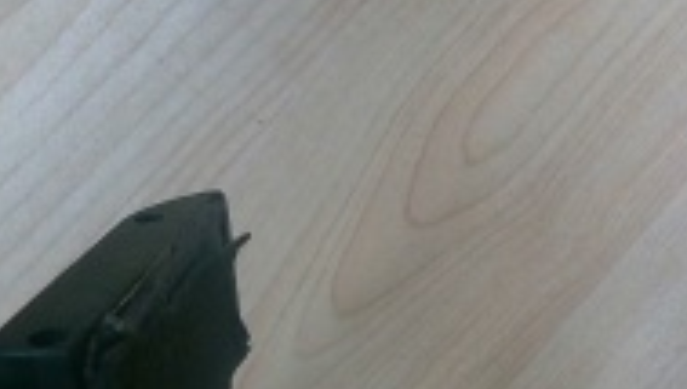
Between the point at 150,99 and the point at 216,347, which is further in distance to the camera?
the point at 150,99

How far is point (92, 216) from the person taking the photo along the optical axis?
0.710ft

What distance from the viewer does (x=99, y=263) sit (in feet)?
0.293

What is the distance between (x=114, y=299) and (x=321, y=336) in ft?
0.430

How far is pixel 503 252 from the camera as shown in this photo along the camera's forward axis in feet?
0.662

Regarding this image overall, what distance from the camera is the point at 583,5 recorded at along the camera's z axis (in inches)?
7.90

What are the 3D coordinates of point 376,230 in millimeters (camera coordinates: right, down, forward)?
(9, 10, 206)

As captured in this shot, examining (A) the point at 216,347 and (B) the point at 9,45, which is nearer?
(A) the point at 216,347

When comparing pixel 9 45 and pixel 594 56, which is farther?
pixel 9 45

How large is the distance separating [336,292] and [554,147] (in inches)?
2.68

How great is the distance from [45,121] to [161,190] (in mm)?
34

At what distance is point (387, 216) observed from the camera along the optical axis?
206 mm

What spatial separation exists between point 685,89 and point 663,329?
6.3 cm

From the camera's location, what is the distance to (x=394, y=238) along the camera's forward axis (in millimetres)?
206

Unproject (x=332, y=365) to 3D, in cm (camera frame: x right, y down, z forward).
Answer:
(-0.2, 4.5, 20.7)

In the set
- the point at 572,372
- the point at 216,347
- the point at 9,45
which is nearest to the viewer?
the point at 216,347

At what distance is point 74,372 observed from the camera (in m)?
0.071

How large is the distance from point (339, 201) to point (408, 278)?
27mm

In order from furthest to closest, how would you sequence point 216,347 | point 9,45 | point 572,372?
point 9,45
point 572,372
point 216,347

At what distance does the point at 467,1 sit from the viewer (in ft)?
0.672

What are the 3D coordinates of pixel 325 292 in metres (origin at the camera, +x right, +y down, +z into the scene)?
(-0.004, 0.026, 0.208)

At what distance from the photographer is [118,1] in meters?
0.217

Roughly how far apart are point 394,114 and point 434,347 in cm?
6.1
